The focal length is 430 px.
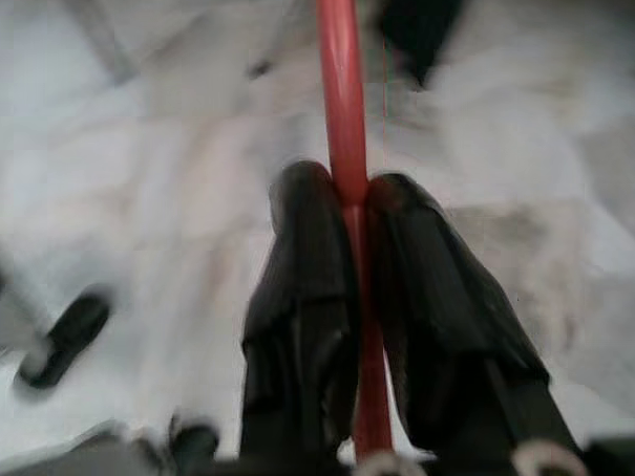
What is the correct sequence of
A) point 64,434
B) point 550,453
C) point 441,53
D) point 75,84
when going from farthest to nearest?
point 75,84
point 441,53
point 64,434
point 550,453

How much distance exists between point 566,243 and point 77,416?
94.8cm

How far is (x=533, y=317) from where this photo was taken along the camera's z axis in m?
0.81

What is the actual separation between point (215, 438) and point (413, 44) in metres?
0.79

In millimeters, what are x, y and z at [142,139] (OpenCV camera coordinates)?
(-375, -211, 904)

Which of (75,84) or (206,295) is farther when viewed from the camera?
(75,84)

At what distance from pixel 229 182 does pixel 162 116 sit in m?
0.23

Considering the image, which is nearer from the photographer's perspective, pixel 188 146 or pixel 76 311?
pixel 76 311

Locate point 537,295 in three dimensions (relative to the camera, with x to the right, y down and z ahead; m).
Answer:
(0.427, 0.110, 0.823)

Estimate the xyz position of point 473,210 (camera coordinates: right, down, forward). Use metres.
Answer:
(0.321, -0.058, 0.869)

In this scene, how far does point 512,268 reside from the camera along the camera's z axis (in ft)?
2.74

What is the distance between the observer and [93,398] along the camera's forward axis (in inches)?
27.49

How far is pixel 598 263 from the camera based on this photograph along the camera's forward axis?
33.46 inches

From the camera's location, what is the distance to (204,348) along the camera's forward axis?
2.430ft

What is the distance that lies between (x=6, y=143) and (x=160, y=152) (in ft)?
1.08

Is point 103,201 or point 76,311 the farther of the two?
point 103,201

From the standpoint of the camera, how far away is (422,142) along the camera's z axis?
919mm

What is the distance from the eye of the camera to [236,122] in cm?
92.4

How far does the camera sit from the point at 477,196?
87.9 centimetres

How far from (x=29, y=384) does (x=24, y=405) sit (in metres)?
0.03

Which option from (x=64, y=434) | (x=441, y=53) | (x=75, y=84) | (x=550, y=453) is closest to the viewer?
(x=550, y=453)

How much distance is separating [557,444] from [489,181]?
2.926 ft

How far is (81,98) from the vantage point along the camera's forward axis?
937mm
